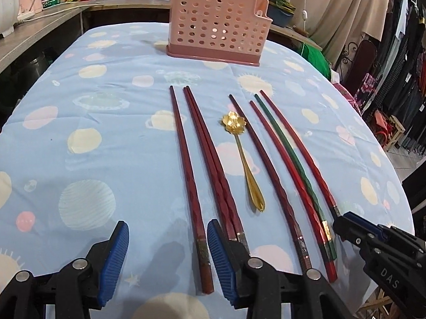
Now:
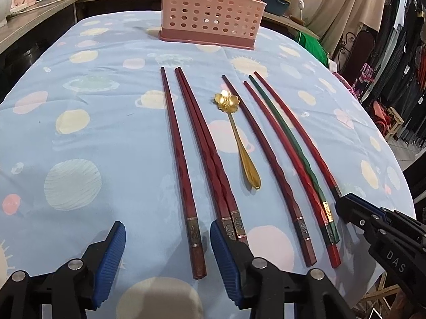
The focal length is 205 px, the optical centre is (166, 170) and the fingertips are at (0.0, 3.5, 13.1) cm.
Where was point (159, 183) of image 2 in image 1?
[170, 205]
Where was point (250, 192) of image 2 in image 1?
[254, 214]
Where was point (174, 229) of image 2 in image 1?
[184, 248]
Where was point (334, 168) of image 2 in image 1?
[334, 187]
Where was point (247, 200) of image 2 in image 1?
[252, 221]
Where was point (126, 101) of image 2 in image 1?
[136, 121]
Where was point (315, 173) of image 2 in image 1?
[315, 193]
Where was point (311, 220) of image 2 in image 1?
[310, 238]
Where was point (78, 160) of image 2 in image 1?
[92, 181]
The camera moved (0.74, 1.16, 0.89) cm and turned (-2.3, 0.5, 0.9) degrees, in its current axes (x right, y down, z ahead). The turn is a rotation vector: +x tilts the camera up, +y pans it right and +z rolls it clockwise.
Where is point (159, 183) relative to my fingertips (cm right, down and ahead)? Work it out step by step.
Match in image 1: (170, 205)
Lens distortion: small
Without the rotation = (170, 205) rotated by (2.3, -0.5, -0.9) degrees = (169, 197)
Shift in y = 197 - 183 = 14 px
Pixels from centre = 197 - 170 = 27 px
Depth = (focal length × move down - pixels from centre × move ahead) / shift = (205 × 1.16 - 27 × 0.89) / 14 = (237.8 - 24.03) / 14 = 213.77 / 14 = 15.3 cm
Right of the camera = (x - centre x) × depth / focal length = (159 - 166) × 15.3 / 205 = -0.5 cm
Down from the camera = (y - centre y) × depth / focal length = (183 - 170) × 15.3 / 205 = 1.0 cm
From the fingertips = (right, down, depth) - fingertips = (-0.5, 1.0, 15.3) - (0.0, 3.5, 13.1) = (-0.5, -2.5, 2.2) cm
Between the fingers? no
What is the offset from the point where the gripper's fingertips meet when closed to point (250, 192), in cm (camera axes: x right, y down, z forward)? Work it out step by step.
Match in image 1: (254, 214)
Lens distortion: too large to triangulate
Depth by eye ≈ 15.0 cm
Right of the camera ≈ 6.5 cm
Down from the camera ≈ 1.7 cm
From the fingertips = (right, down, depth) - fingertips = (6.5, 1.7, 15.0) - (0.0, 3.5, 13.1) = (6.5, -1.8, 1.9) cm
Between the fingers? no
